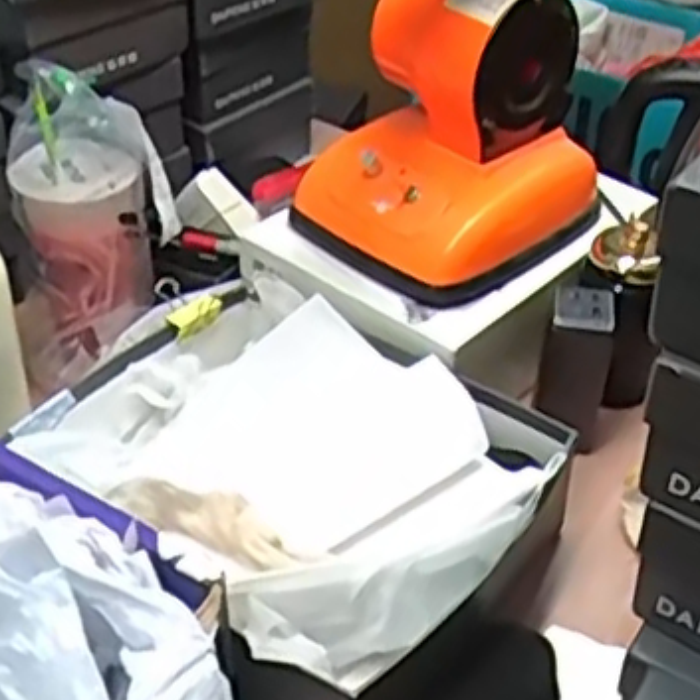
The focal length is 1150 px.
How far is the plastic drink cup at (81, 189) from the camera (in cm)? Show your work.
Edge pixels: (19, 64), (104, 345)
Actual span ≈ 22.6 cm
Span in pixels = √((104 − 19)² + (345 − 64)²) = 294 px
Distance from the camera = focal length × actual span ÷ span in pixels = 1150 × 22.6 ÷ 294 = 88.4 cm
